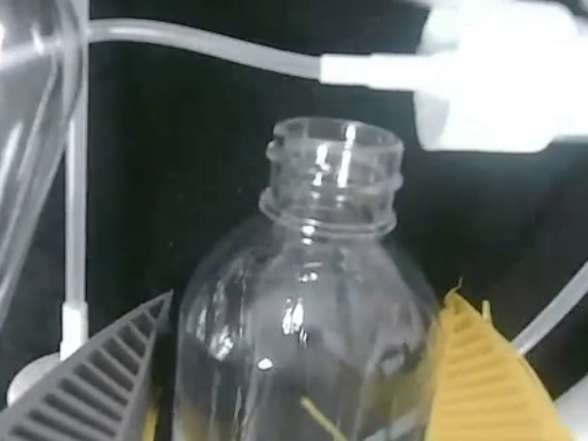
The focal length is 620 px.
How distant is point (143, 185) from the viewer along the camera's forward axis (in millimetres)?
118

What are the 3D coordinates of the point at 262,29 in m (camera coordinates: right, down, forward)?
(-0.006, -0.034, 0.111)

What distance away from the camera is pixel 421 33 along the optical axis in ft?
0.37

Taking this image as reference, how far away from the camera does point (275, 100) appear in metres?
0.12

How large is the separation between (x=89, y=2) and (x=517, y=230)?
0.300ft

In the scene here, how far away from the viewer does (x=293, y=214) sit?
0.316 ft

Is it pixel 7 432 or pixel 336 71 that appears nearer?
pixel 7 432

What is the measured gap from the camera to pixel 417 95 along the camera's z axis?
11.3 cm

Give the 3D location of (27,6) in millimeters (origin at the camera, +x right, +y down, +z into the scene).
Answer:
(-46, -37, 104)

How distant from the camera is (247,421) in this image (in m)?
0.09

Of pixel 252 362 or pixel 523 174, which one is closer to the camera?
pixel 252 362

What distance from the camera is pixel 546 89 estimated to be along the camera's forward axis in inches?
4.02

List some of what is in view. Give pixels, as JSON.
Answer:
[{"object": "clear open-necked bottle", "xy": [298, 370]}]

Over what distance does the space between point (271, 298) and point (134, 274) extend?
0.04 metres

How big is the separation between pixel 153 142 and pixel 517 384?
0.08 m

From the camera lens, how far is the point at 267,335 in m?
0.09
